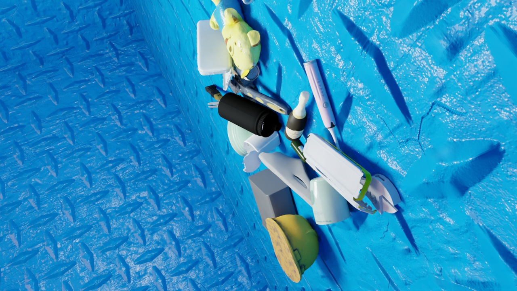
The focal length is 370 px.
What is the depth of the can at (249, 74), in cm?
107.4
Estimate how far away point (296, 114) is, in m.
0.859
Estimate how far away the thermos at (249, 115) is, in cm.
110.7
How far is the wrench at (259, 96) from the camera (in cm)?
105.1
